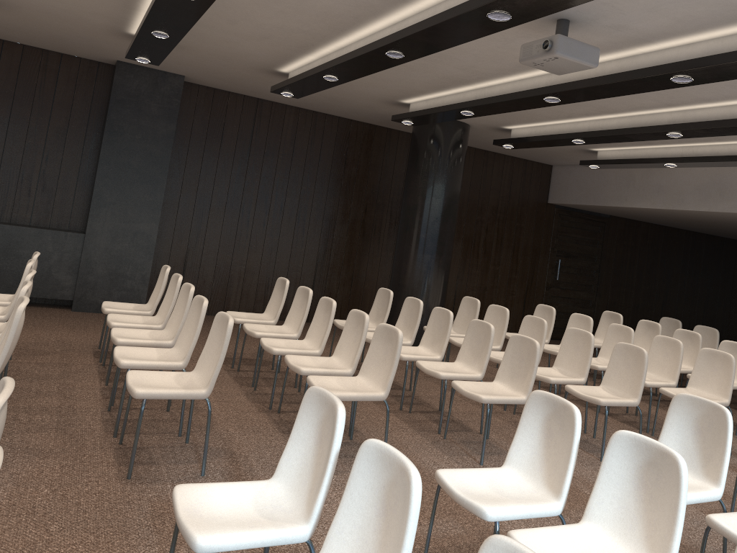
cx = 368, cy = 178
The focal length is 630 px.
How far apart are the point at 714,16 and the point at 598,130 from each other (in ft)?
10.5

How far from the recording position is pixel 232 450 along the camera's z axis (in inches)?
163

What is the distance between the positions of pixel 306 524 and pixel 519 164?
31.1 ft

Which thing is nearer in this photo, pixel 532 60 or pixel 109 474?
pixel 109 474

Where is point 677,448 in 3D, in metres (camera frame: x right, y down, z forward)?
(1.79, 1.56, 3.66)

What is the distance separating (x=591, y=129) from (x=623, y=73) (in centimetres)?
264

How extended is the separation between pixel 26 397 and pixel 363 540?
3533 millimetres

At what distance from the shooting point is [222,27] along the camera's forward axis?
18.7 ft

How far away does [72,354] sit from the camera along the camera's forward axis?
582cm

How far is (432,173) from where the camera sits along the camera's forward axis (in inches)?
332

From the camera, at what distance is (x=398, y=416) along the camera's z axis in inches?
214

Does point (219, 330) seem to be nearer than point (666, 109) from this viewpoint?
Yes

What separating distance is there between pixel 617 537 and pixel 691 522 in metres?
2.02

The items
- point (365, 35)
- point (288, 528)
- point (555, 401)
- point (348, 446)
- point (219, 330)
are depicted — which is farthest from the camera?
point (365, 35)

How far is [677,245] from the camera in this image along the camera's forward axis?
13.0 m

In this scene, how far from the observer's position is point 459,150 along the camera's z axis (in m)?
8.56

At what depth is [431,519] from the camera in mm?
3086

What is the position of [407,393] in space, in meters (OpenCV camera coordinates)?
(0.38, 2.12, 6.24)

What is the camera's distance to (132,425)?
170 inches

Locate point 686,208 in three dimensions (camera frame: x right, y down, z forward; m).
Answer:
(4.51, 0.42, 8.93)

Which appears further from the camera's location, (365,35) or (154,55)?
(154,55)

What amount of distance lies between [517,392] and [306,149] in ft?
17.8

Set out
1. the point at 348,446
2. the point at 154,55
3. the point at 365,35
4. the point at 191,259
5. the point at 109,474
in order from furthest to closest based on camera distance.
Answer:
the point at 191,259, the point at 154,55, the point at 365,35, the point at 348,446, the point at 109,474
